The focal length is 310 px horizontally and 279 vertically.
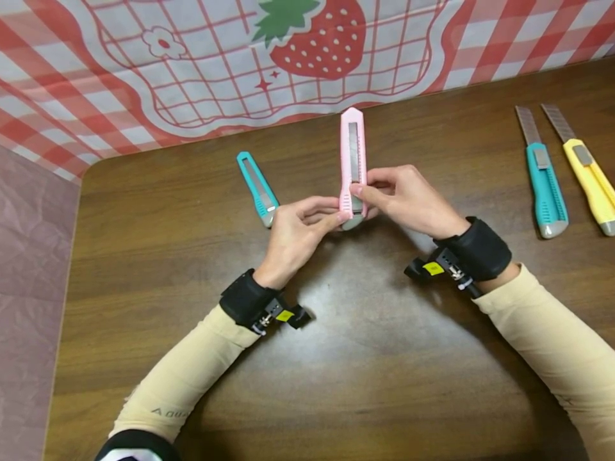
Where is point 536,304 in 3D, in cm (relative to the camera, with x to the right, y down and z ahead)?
(22.2, 7.9, 30.1)

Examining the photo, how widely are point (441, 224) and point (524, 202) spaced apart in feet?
0.697

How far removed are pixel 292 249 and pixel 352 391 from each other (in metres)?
0.211

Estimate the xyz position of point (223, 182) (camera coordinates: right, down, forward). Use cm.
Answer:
(-14.2, -9.0, 52.6)

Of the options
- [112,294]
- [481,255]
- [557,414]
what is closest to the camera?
[481,255]

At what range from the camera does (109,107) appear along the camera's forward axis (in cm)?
46.3

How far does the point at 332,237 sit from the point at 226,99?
0.933 feet

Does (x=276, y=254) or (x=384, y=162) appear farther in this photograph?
(x=384, y=162)

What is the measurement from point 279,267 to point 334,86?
1.085ft

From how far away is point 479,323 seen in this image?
1.277ft

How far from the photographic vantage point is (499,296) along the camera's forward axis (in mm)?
308

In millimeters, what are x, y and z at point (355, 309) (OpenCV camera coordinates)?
(65, 118, 418)

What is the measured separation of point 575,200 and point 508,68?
0.828 ft

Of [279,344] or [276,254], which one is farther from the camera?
[279,344]

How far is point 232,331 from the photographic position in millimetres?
357

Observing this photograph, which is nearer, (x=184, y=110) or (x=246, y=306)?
(x=246, y=306)

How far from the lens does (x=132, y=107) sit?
471 millimetres

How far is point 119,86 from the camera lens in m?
0.435

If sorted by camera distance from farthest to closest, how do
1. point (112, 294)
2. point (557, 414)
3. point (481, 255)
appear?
point (112, 294)
point (557, 414)
point (481, 255)

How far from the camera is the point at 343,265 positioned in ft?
1.457

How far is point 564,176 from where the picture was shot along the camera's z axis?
0.438 meters

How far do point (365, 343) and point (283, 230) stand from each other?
7.65 inches

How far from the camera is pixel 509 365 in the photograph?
1.217ft
